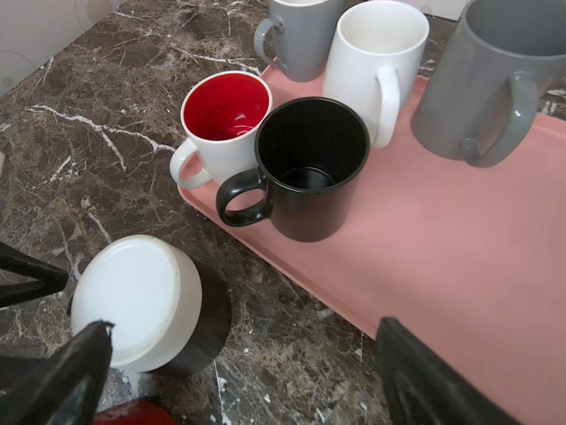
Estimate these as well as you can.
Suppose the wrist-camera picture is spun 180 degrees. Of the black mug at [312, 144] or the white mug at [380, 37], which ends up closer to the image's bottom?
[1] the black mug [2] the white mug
2
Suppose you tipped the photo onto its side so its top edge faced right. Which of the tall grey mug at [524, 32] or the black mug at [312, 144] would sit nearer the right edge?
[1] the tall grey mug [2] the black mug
1
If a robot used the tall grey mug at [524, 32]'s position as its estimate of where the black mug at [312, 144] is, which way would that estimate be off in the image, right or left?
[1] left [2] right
2
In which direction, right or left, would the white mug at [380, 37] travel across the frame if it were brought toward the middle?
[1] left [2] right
1
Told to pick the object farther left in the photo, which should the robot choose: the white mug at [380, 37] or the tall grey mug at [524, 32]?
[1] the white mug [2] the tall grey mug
1
